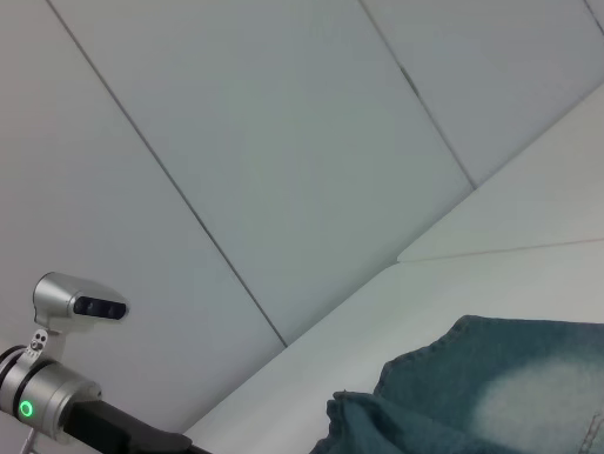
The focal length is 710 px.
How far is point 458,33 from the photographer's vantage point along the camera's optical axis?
1104 millimetres

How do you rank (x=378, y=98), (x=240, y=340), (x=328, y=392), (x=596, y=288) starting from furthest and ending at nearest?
1. (x=378, y=98)
2. (x=240, y=340)
3. (x=328, y=392)
4. (x=596, y=288)

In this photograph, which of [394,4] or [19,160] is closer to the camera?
[19,160]

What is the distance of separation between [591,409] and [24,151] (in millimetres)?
686

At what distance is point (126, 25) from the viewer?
35.86 inches

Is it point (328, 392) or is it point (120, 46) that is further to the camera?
point (120, 46)

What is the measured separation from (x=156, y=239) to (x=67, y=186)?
12.7cm

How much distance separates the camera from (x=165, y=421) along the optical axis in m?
0.90

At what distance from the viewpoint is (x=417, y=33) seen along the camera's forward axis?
1.08m

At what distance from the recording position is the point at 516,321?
1.975 ft

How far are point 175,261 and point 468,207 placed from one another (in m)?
0.43

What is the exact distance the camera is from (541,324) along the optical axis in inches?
22.69

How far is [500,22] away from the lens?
1133mm

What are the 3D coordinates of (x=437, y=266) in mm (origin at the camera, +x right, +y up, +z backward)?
(167, -48, -882)

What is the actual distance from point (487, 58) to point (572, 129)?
17.2 centimetres

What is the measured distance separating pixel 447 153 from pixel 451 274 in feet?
1.02

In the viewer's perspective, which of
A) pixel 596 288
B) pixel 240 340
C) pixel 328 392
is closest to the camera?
pixel 596 288

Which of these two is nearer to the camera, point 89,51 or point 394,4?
point 89,51

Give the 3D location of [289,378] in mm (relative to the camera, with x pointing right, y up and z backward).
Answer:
(-15, -177, -837)

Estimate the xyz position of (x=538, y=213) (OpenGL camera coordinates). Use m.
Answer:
(0.276, 0.016, -0.841)

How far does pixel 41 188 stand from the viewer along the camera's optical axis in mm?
862

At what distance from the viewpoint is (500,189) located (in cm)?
101.9

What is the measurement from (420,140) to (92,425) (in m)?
0.67
